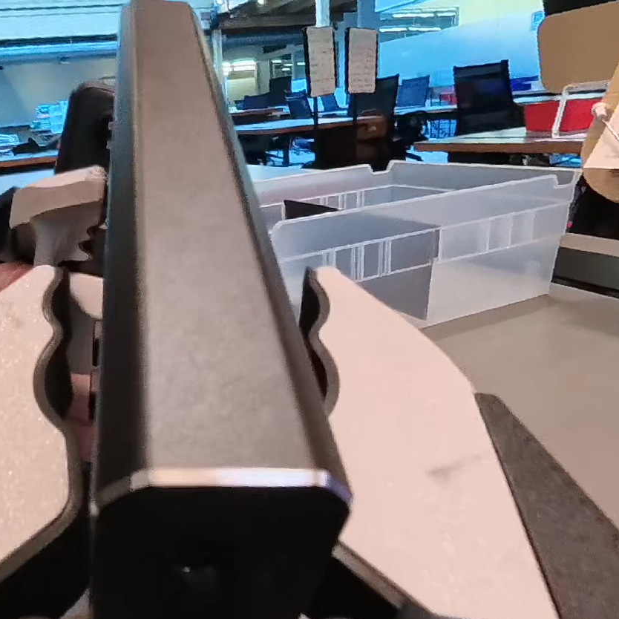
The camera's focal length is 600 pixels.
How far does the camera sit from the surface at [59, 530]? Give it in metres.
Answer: 0.065 metres
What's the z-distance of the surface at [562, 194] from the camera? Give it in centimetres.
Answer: 51.3 centimetres
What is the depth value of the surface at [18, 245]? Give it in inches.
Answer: 7.8 inches
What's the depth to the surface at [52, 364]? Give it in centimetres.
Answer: 9.1 centimetres
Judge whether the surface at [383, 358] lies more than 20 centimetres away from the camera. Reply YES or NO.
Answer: NO
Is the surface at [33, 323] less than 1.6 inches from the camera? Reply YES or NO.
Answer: NO
